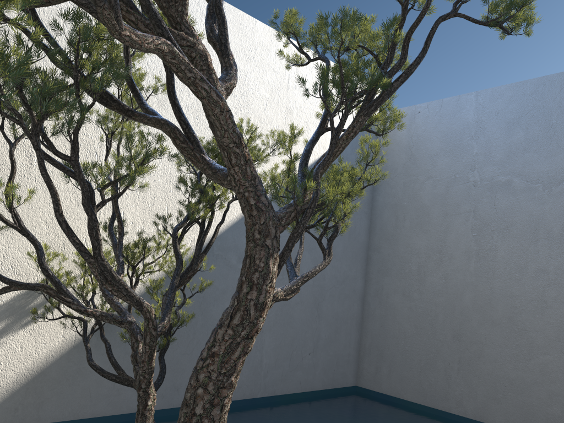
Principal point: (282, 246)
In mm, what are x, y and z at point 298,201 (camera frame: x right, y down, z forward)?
(61, -165, 1761)

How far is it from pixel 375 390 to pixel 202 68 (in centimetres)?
375

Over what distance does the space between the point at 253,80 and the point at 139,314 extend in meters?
2.18

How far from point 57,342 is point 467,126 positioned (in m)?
3.63

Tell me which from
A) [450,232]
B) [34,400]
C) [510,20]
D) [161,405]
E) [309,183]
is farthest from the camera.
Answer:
[450,232]

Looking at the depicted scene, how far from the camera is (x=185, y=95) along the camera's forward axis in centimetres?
344

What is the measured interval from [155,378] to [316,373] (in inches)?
63.7

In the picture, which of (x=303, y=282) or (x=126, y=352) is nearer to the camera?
(x=303, y=282)

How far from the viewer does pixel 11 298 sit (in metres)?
2.72

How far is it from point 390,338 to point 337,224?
266 cm

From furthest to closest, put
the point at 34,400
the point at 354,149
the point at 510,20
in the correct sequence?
the point at 354,149 > the point at 34,400 > the point at 510,20

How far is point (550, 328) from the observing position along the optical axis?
3578 mm

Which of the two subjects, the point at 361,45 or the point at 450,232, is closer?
the point at 361,45

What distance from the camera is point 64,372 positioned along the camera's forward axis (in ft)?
9.56

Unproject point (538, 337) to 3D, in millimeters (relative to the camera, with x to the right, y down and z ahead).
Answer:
(1915, 679, 3630)

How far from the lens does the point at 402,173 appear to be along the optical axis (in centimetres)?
468

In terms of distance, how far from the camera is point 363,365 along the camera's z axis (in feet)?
15.6

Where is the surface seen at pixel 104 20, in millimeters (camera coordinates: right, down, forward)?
(-429, -548, 1179)

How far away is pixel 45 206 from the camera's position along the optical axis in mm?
2829

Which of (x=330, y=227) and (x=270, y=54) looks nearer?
(x=330, y=227)

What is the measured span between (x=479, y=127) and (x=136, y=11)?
340 centimetres

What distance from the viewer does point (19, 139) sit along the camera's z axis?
2.07m

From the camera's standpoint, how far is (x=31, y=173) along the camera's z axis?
2774mm
